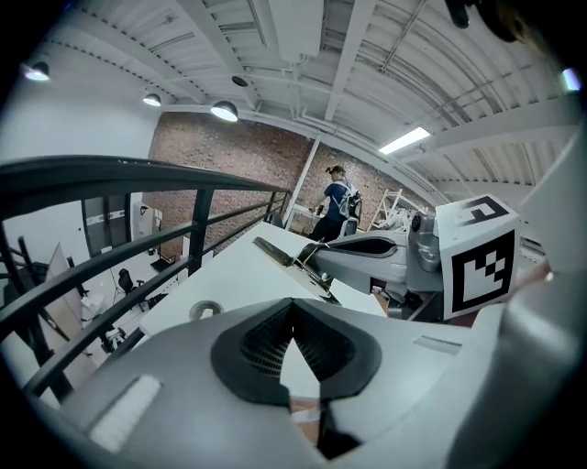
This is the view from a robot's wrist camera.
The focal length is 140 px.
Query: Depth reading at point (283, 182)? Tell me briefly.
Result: 336 cm, roughly.
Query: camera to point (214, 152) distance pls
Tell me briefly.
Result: I'd estimate 322 cm.
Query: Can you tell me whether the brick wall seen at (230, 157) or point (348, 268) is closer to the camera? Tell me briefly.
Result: Closer: point (348, 268)
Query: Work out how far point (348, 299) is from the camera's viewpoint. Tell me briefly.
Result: The camera is 43 cm from point (348, 299).
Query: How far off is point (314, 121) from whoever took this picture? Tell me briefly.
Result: It's about 253 cm away.
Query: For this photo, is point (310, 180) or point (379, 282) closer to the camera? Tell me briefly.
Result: Point (379, 282) sits closer.
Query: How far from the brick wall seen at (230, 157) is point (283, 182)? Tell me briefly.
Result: That's roughly 162 cm.
